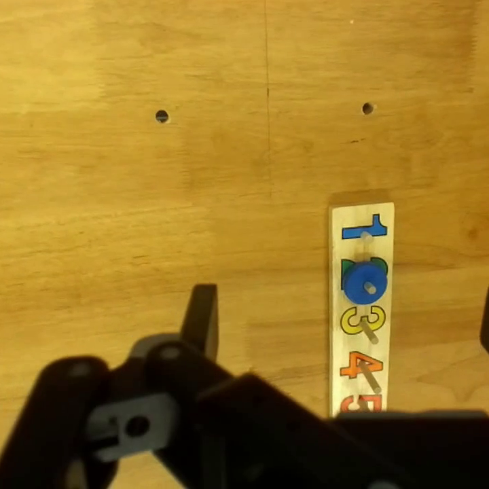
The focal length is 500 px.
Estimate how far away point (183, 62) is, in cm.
36.9
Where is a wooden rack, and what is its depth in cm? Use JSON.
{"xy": [337, 339], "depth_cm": 44.7}
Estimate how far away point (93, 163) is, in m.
0.38
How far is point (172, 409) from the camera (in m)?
0.11
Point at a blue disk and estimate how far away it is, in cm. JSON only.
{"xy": [364, 282], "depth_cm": 42.3}
